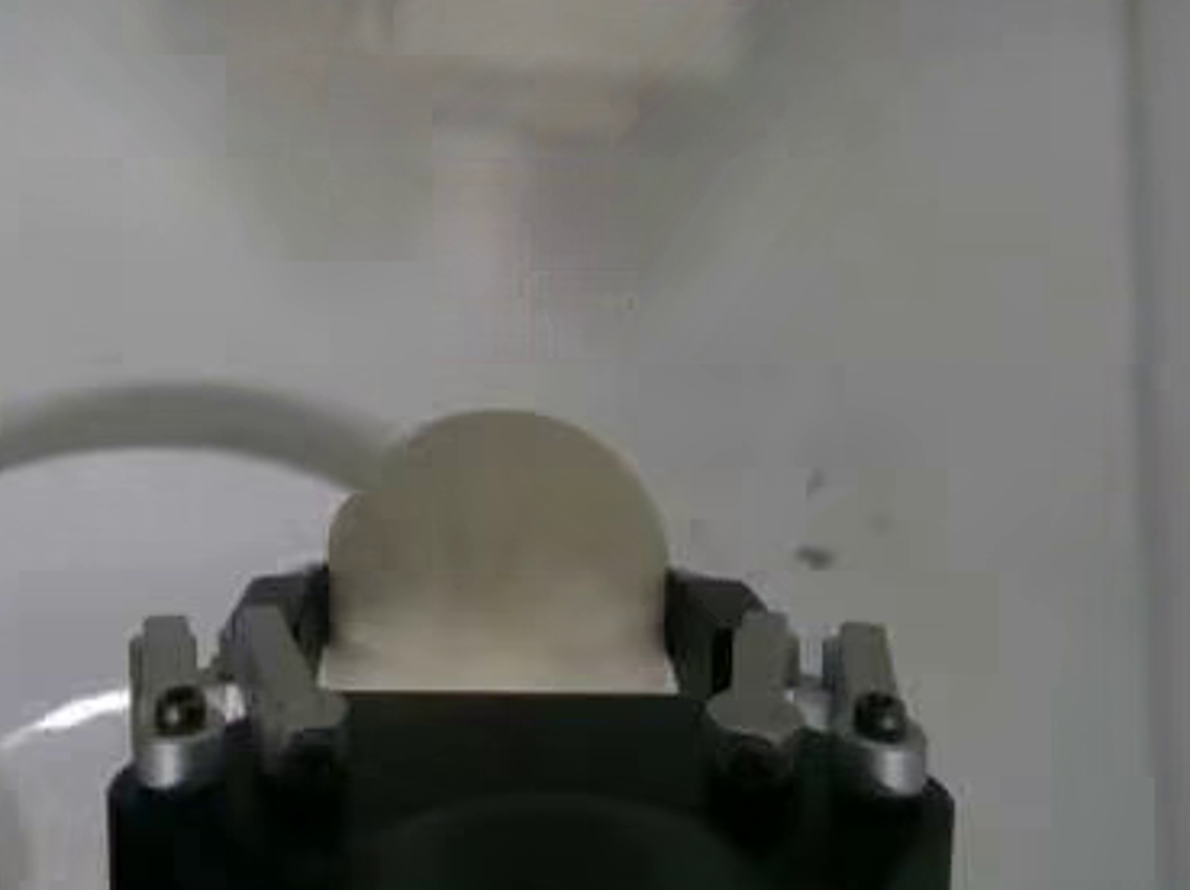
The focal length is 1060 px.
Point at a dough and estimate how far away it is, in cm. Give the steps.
Location: (501, 549)
Edges: (330, 553), (665, 553)
Size in the image = 665 - 330 = 335 px
Real size ≈ 7.2 cm
Distance = focal length × real size / size in the image = 1060 × 7.2 / 335 = 22.8 cm
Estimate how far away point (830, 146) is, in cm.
44.6
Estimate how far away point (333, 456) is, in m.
0.407
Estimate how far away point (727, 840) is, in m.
0.136
